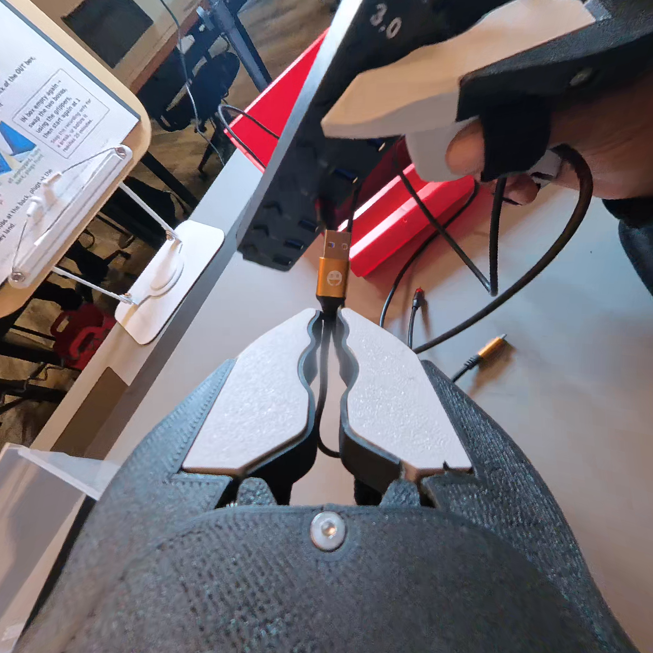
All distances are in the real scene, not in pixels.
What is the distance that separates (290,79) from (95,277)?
2211 mm

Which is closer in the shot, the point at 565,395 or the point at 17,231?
the point at 565,395

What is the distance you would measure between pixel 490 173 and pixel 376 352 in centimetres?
9.3

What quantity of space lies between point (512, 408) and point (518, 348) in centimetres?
4.8

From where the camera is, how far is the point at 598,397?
0.618ft

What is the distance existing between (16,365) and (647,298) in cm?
371.0

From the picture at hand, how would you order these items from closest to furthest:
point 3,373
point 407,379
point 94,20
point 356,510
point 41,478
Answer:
1. point 356,510
2. point 407,379
3. point 41,478
4. point 94,20
5. point 3,373

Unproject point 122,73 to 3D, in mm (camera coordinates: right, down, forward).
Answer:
(-1084, -1348, 1591)

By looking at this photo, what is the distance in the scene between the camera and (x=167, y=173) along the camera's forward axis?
179.8cm

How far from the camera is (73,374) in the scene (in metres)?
1.993

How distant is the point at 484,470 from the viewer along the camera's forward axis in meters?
0.062

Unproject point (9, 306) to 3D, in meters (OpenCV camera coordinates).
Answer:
(-0.375, -0.023, 0.348)

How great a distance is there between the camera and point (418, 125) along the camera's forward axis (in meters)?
0.115

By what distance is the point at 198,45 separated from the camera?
158.3 centimetres

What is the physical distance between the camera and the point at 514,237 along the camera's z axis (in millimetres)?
261

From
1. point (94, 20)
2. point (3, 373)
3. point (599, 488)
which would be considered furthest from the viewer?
point (3, 373)

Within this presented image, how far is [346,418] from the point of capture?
0.075m

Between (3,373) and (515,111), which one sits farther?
(3,373)

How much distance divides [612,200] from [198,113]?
8.000ft

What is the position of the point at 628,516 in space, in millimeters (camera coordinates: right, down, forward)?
(173, 109, 160)

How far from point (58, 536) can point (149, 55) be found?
1950 millimetres

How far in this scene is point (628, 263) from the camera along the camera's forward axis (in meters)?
0.213
